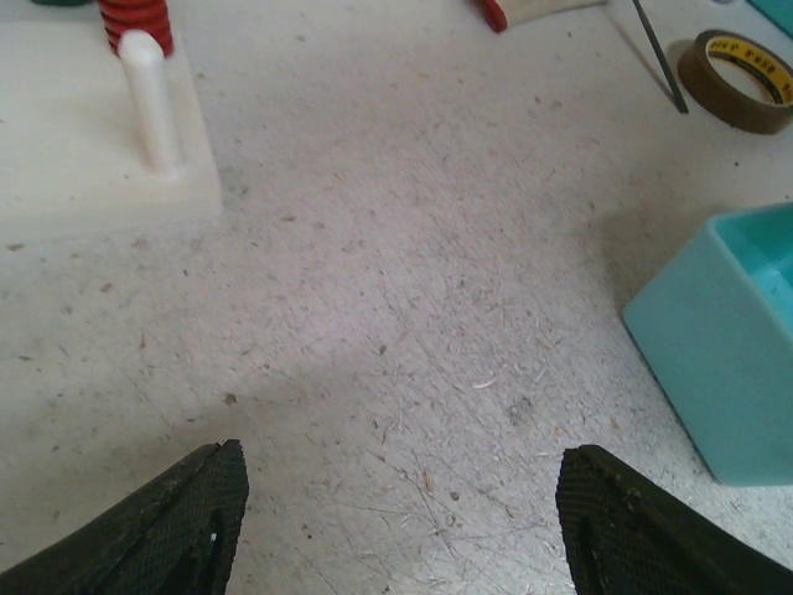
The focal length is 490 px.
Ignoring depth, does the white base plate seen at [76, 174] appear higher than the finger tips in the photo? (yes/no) Yes.
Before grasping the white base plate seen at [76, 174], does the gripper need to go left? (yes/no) Yes.
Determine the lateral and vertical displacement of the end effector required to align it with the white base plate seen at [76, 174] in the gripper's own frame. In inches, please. Left 5.6 inches; up 1.3 inches.
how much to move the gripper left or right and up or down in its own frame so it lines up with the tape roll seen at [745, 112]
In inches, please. Right 9.7 inches; up 1.8 inches.
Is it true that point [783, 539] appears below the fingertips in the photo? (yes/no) Yes.
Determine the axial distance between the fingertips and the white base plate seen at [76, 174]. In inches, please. 5.3 inches.
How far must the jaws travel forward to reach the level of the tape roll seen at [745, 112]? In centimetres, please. 30.8 centimetres.
